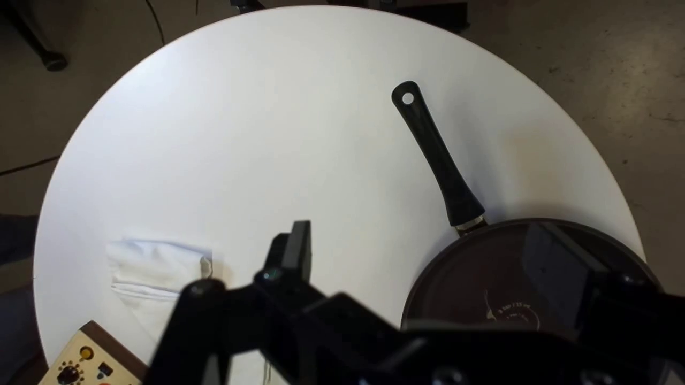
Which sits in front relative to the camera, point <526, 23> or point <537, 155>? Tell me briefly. Point <537, 155>, it seems.
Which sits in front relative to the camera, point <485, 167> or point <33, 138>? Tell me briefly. Point <485, 167>, it seems.
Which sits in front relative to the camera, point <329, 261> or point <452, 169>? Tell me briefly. Point <452, 169>, it seems.
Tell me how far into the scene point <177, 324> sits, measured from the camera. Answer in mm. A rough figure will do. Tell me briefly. Close to 94 mm.
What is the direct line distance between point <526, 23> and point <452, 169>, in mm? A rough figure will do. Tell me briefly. Around 891 mm.
